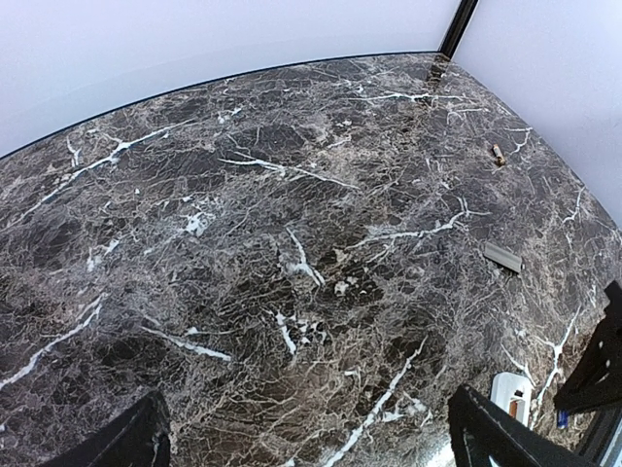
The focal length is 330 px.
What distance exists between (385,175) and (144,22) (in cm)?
39.4

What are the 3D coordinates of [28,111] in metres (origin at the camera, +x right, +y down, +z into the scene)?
(-0.393, -0.177, 0.341)

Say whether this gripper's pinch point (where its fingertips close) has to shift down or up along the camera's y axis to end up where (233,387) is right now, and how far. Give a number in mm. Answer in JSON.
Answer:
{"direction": "down", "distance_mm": 71}

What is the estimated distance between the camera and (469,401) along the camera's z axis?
0.080 metres

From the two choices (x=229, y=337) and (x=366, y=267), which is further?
(x=366, y=267)

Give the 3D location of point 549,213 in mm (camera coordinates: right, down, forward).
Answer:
(402, -35, 440)

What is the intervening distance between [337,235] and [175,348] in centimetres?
19.6

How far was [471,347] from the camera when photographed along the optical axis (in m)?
0.300

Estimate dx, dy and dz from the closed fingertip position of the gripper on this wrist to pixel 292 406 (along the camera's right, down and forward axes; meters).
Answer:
(-0.011, 0.087, 0.158)

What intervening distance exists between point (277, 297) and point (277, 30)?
44.4 centimetres

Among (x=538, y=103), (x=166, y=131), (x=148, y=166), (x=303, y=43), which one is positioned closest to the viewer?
(x=148, y=166)

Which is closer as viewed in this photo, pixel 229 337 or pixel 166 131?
pixel 229 337

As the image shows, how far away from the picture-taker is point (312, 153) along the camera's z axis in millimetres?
411

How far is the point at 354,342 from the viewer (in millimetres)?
288

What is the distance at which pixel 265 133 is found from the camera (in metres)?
0.418

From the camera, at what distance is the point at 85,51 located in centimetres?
33.8

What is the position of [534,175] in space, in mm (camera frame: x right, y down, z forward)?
(410, -105, 487)

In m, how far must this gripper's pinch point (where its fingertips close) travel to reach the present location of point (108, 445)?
0.059

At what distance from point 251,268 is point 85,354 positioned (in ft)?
0.586

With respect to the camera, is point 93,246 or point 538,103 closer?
point 93,246

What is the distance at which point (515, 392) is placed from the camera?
0.845ft

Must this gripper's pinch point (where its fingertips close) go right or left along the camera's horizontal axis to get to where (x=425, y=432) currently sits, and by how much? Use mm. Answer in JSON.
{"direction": "right", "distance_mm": 107}

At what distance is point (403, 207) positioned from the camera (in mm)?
386

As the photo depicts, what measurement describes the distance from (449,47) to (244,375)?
89.0 centimetres

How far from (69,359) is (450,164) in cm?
52.2

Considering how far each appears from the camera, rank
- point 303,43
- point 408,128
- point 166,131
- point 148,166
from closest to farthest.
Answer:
point 148,166 → point 166,131 → point 408,128 → point 303,43

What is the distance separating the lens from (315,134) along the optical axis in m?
0.433
